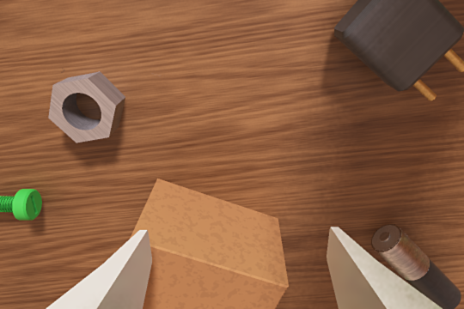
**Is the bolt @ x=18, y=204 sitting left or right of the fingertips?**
That's left.

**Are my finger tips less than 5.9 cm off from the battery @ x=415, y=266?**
No

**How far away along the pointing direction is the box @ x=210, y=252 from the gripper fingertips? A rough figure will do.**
I'd say 2 cm.

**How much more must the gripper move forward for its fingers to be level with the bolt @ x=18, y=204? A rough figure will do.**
It's 6 cm.

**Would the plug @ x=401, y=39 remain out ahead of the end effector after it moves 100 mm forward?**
No

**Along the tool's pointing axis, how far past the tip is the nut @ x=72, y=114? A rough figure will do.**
6 cm forward.

